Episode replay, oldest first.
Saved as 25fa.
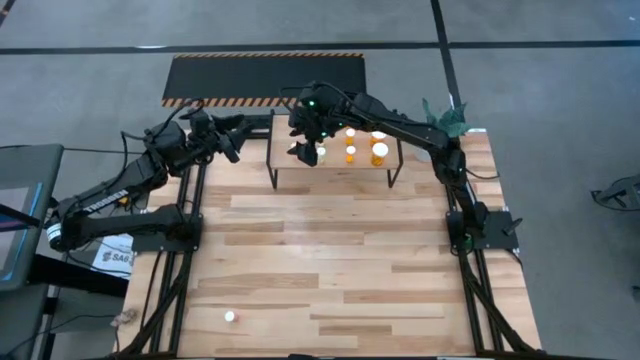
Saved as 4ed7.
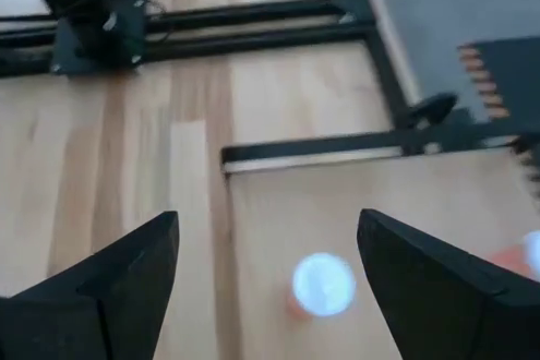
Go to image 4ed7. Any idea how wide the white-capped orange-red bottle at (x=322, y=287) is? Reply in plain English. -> Roughly 2.8 centimetres.
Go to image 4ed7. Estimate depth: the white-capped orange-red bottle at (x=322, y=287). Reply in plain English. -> I'd say 15.1 centimetres.
